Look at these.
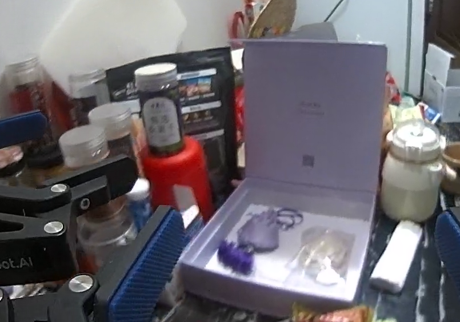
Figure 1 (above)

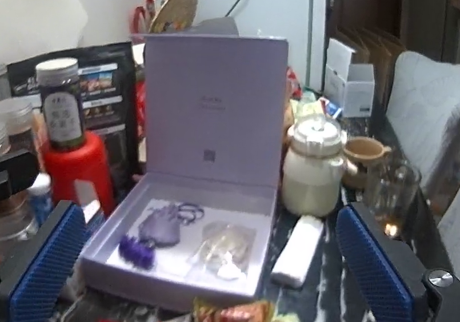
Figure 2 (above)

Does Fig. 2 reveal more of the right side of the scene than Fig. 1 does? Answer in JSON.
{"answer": "yes"}

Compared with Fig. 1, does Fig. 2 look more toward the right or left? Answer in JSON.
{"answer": "right"}

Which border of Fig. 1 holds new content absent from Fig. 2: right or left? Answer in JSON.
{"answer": "left"}

